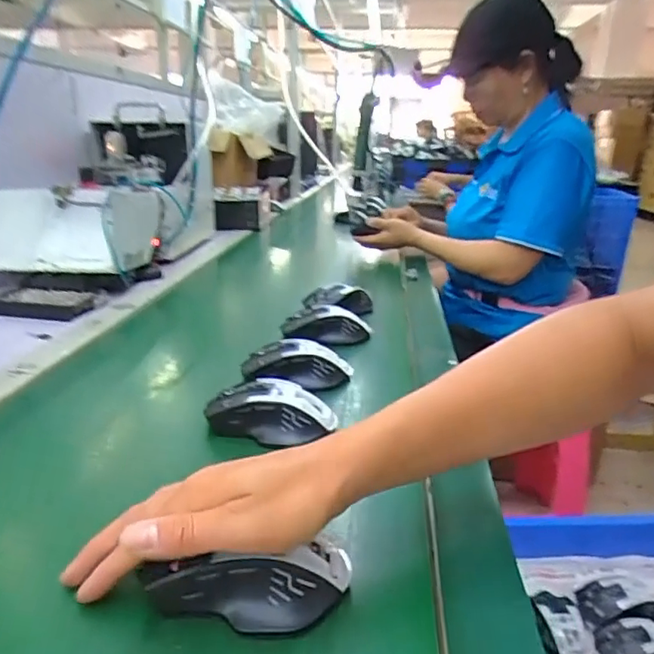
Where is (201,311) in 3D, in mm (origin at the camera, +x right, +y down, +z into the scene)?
(-250, -31, 1074)

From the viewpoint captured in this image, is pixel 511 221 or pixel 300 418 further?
pixel 511 221

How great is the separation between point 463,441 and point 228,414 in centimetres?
21.9

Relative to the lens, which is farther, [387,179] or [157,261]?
[387,179]

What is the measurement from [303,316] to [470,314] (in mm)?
538

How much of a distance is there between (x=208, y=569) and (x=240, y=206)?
1274 millimetres

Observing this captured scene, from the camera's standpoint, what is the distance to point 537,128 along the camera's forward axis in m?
1.01

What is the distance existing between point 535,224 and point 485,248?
0.374 ft

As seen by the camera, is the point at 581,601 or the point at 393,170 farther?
the point at 393,170

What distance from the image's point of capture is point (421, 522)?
385mm

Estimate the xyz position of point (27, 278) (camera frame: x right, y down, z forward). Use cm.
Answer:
(-47.2, -7.7, 85.2)

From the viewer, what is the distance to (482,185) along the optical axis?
1.09 metres

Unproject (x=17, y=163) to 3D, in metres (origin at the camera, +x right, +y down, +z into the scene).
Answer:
(-0.652, -0.345, 1.140)

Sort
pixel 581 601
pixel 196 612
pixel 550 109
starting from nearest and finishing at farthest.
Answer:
pixel 196 612 → pixel 581 601 → pixel 550 109

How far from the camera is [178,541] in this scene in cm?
26.5

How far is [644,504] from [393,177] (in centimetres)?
163.4

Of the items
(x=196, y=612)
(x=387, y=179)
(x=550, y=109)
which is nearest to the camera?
(x=196, y=612)

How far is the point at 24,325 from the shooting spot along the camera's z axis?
2.406 feet

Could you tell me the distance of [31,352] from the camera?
653 mm

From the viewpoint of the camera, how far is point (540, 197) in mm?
941

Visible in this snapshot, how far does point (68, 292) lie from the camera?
815mm

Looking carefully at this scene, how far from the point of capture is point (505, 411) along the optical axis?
333 mm
